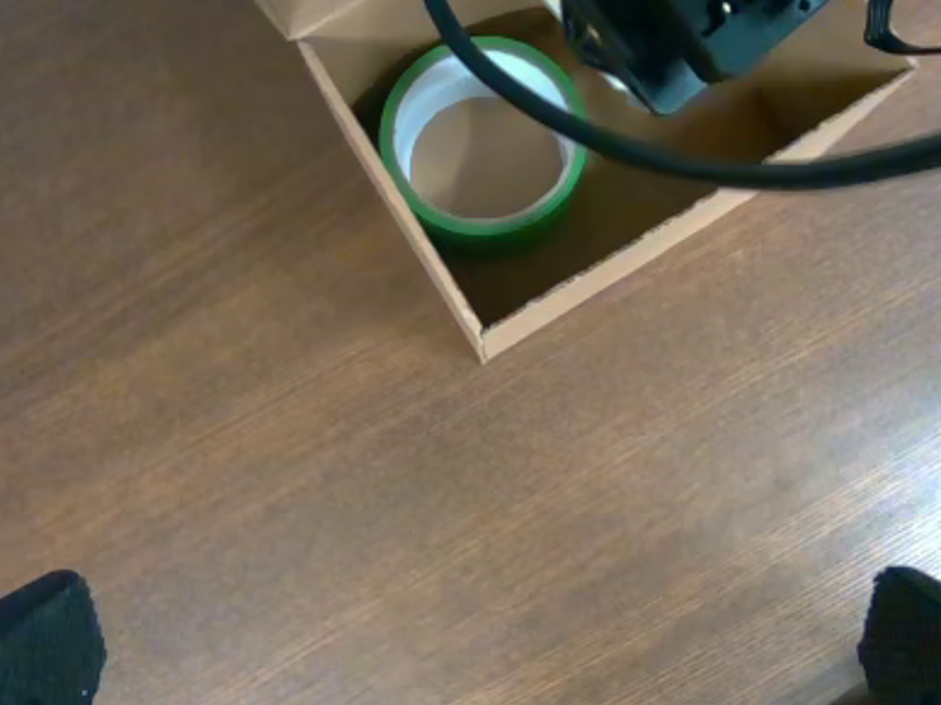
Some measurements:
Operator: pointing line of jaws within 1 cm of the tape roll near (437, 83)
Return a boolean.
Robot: false
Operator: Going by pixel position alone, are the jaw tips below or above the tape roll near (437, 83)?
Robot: The jaw tips appear below the tape roll near (437, 83) in the photo.
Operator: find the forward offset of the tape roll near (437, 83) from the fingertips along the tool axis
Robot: 0.30 m more.
